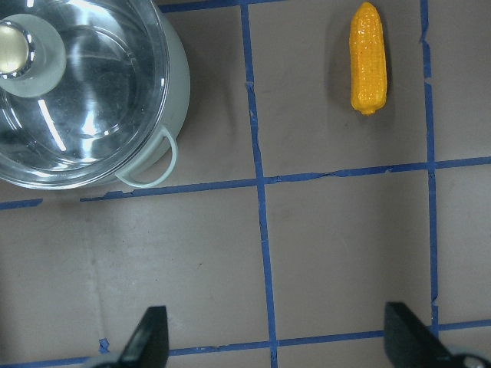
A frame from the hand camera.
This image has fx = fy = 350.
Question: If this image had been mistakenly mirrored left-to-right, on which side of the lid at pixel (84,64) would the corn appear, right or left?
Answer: left

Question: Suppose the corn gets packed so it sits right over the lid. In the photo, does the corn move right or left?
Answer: left

